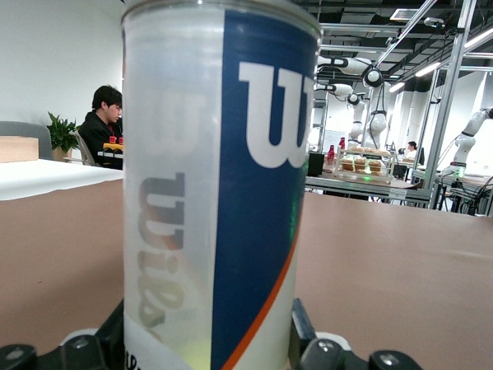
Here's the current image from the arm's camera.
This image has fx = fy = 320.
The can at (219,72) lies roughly 126 millimeters from the fingertips.
